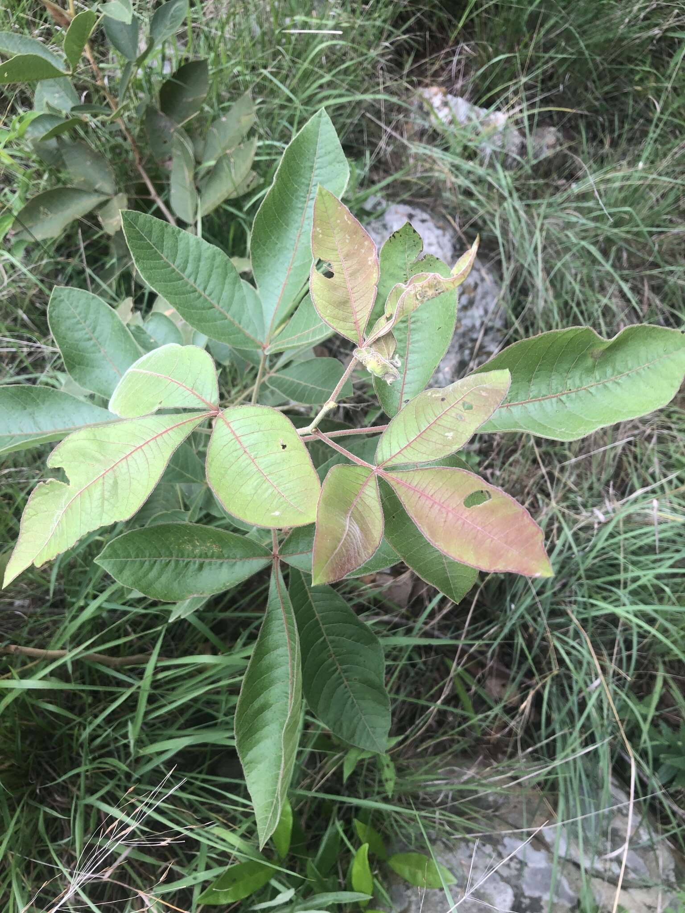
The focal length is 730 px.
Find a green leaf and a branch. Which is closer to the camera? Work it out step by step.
Green leaf: at (271, 710), depth ≈ 35.1 cm
Branch: at (129, 139), depth ≈ 55.2 cm
Compare the depths: 35.1 < 55.2
Closer to the camera: green leaf
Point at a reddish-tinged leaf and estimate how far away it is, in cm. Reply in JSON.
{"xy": [471, 520], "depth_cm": 27.7}
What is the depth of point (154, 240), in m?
0.360
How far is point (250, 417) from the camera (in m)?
0.301
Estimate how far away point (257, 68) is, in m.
0.659
